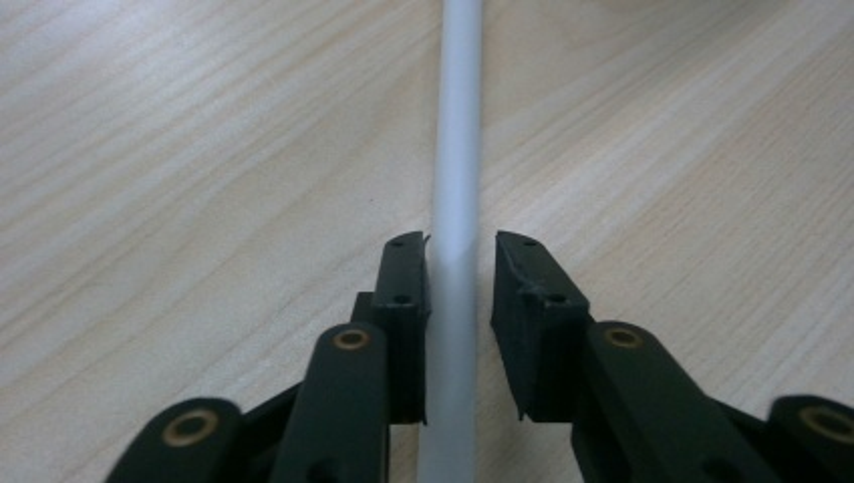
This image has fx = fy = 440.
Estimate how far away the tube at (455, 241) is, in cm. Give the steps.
True size ≈ 1.1 cm
Opposite edges: (431, 241), (477, 241)
Size in the image = 477 - 431 = 46 px
Depth = focal length · true size / size in the image = 440 · 1.1 / 46 = 10.5 cm
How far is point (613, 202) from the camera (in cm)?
12.4
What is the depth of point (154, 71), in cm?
13.8
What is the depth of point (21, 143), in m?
0.128
